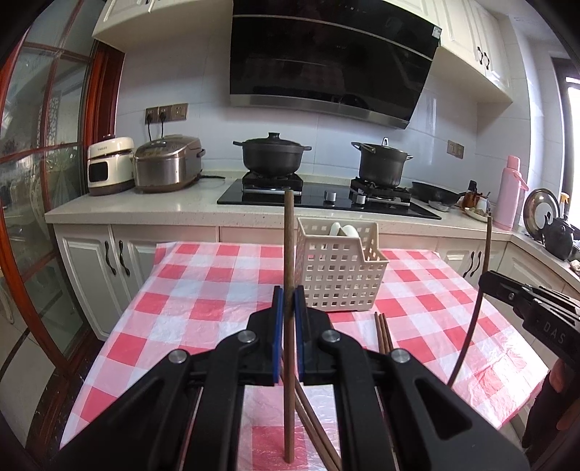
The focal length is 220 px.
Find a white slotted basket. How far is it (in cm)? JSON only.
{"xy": [339, 272], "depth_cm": 34.0}
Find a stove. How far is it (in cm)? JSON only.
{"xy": [361, 196], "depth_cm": 69.6}
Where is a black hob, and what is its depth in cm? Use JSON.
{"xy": [315, 201], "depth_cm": 70.3}
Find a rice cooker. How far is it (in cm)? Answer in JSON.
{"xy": [109, 169], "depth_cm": 66.5}
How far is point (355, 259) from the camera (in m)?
0.333
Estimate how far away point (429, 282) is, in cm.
48.1
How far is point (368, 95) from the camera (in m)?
0.852
